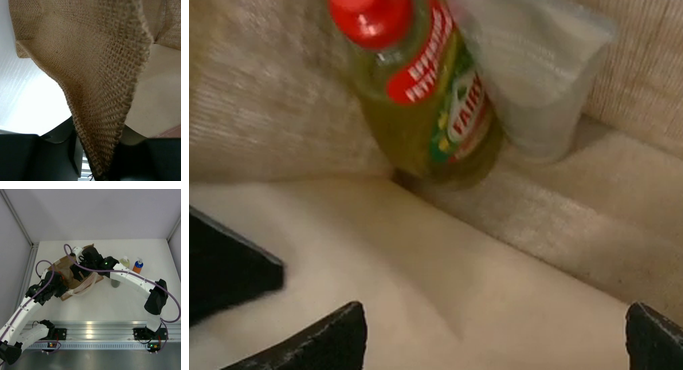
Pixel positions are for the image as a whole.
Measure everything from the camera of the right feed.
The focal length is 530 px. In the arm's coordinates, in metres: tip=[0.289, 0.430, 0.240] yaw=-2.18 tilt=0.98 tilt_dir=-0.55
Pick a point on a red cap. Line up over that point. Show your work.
Red cap: pixel (367, 0)
Going straight down, the gripper lands at: (523, 305)
Offset right in the picture ≈ -0.045 m
Offset up in the picture ≈ 0.106 m
Picture right, in the arm's axes = (cos(yaw), sin(yaw)) = (cos(-2.18), sin(-2.18)) = (-0.572, -0.820)
Picture up, in the arm's axes = (-sin(yaw), cos(yaw)) = (0.820, -0.572)
Move = offset right × picture right + offset up × picture up = -0.045 × (-0.572, -0.820) + 0.106 × (0.820, -0.572) = (0.113, -0.024) m
New position = tip + move = (0.289, 0.430) + (0.113, -0.024) = (0.402, 0.406) m
Distance to move = √(0.113² + (-0.024)²) = 0.116 m
Already lined up (within 0.02 m)? 0.116 ≥ 0.02, so no
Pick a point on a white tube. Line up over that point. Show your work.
White tube: pixel (528, 56)
Going straight down, the gripper lands at: (523, 305)
Offset right in the picture ≈ 0.008 m
Offset up in the picture ≈ 0.106 m
Picture right, in the arm's axes = (cos(yaw), sin(yaw)) = (cos(-2.18), sin(-2.18)) = (-0.572, -0.820)
Picture up, in the arm's axes = (-sin(yaw), cos(yaw)) = (0.820, -0.572)
Move = offset right × picture right + offset up × picture up = 0.008 × (-0.572, -0.820) + 0.106 × (0.820, -0.572) = (0.082, -0.067) m
New position = tip + move = (0.289, 0.430) + (0.082, -0.067) = (0.371, 0.363) m
Distance to move = √(0.082² + (-0.067)²) = 0.106 m
Already lined up (within 0.02 m)? 0.106 ≥ 0.02, so no
